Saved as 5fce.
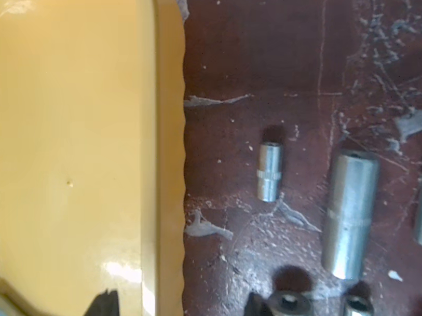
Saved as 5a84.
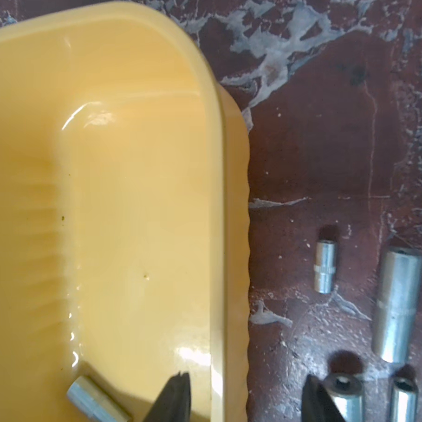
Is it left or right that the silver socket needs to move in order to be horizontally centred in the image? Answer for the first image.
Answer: left
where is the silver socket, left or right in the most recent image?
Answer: right
